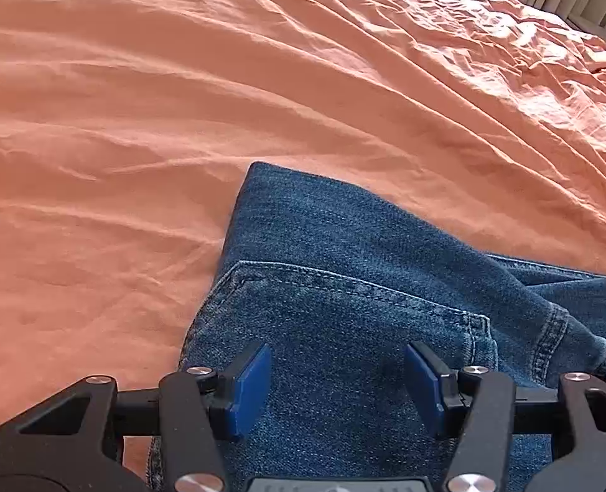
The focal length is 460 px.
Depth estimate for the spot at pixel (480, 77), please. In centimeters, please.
48.9
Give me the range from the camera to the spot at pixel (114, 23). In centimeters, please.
38.3
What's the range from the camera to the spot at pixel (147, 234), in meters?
0.249
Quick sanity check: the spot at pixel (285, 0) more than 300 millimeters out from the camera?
yes
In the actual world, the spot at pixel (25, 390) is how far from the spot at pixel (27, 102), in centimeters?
22.6
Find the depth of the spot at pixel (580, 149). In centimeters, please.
42.5
